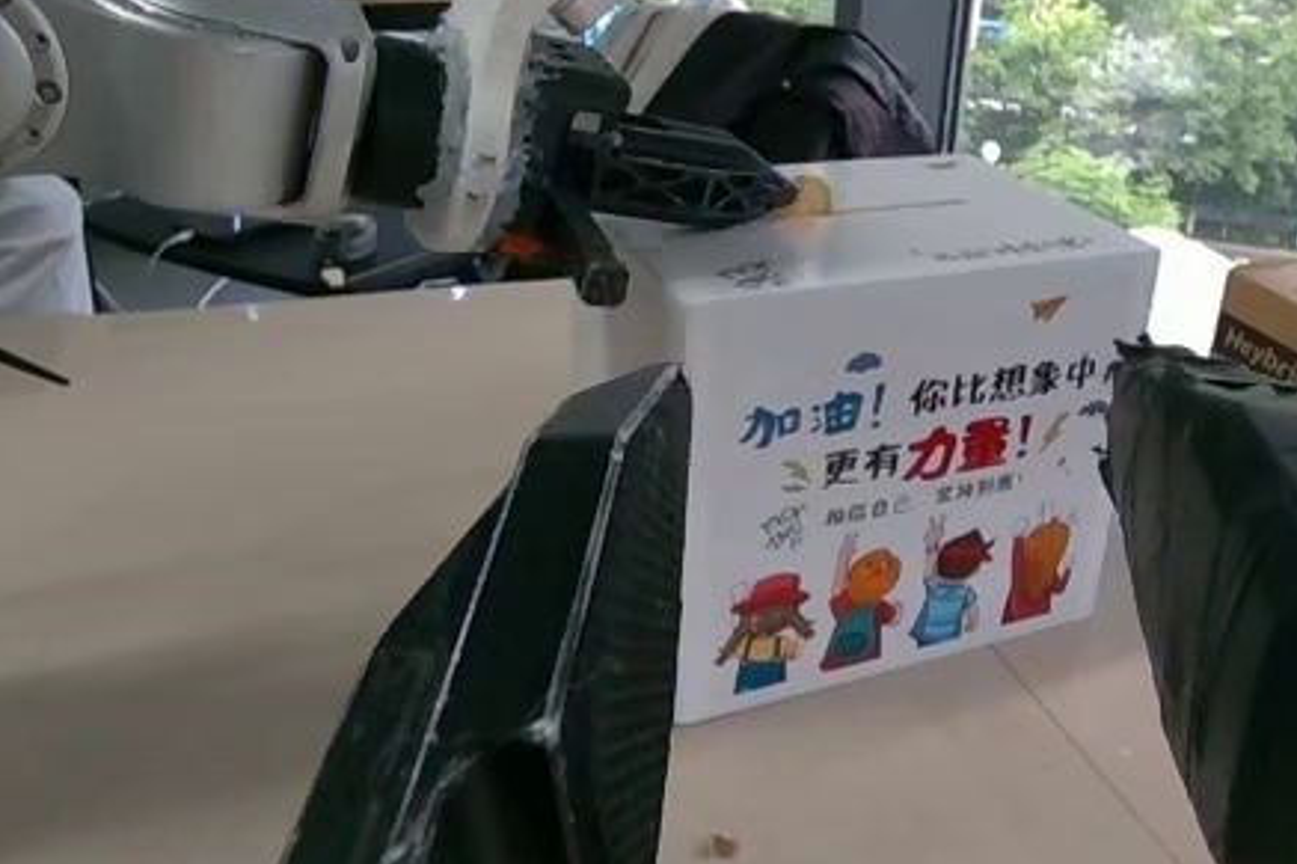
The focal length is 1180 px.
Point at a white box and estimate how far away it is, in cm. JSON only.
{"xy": [900, 357], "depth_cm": 35.2}
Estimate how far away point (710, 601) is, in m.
0.361
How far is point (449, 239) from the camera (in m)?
0.327
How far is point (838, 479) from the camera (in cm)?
36.1
